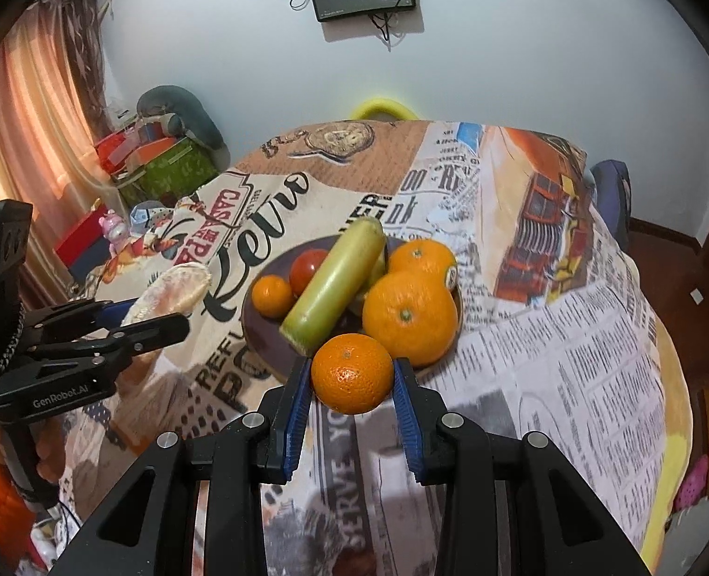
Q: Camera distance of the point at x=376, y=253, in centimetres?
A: Roughly 22.3 centimetres.
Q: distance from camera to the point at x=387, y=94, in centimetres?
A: Estimated at 103.3 centimetres.
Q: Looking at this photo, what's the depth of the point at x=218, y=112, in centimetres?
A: The point at x=218, y=112 sits about 121.7 centimetres away.
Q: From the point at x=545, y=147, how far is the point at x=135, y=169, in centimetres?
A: roughly 161.7 centimetres
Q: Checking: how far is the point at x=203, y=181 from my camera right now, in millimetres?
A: I'd estimate 1405 millimetres.
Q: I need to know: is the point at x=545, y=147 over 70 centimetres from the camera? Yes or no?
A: No.
